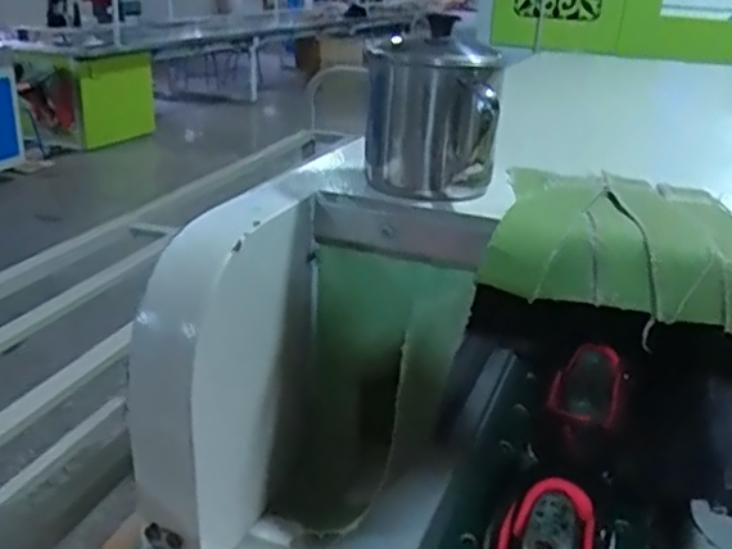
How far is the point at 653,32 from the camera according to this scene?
1.707 m

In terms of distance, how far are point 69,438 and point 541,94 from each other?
118.5 centimetres

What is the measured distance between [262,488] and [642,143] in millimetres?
1413

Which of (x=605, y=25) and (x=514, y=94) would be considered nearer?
(x=514, y=94)

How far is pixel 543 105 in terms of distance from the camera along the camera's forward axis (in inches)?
62.03

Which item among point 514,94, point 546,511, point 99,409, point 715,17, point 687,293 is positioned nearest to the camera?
point 687,293

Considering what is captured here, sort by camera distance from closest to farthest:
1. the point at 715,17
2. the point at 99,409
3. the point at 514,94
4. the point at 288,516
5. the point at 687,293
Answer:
1. the point at 687,293
2. the point at 288,516
3. the point at 99,409
4. the point at 514,94
5. the point at 715,17

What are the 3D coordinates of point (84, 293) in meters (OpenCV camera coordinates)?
(-0.272, 0.018, 0.736)

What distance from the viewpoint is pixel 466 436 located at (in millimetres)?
635

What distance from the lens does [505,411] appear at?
708mm

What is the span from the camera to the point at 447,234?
0.473 m

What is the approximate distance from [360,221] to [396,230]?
2.3 cm

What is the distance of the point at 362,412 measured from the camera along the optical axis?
0.515 m

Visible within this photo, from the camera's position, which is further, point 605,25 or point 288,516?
point 605,25

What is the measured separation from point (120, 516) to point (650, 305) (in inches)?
25.93

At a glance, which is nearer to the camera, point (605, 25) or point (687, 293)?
point (687, 293)

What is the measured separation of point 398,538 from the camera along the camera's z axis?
1.581 ft

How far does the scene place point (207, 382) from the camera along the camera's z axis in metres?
0.408

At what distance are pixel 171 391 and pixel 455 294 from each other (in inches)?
7.01

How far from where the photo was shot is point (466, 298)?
46.7cm

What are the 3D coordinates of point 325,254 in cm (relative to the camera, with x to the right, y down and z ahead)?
(-2.7, -1.3, 50.9)

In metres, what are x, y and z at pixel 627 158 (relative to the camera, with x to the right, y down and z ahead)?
(0.574, -0.255, 1.676)

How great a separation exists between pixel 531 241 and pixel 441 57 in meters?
0.129
